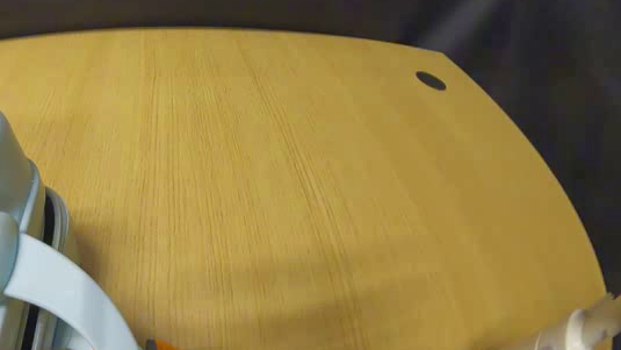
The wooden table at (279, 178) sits 33.0 centimeters from the camera.
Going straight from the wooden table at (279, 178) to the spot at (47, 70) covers 34.0 centimeters.
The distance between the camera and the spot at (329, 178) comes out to 34.9 centimeters.
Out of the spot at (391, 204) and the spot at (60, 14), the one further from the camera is the spot at (60, 14).
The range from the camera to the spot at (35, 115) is 30.9 centimeters.
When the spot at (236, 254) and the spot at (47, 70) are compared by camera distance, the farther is the spot at (47, 70).
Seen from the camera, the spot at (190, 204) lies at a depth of 28.3 centimeters.
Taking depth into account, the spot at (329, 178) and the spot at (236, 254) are 12.7 centimeters apart.
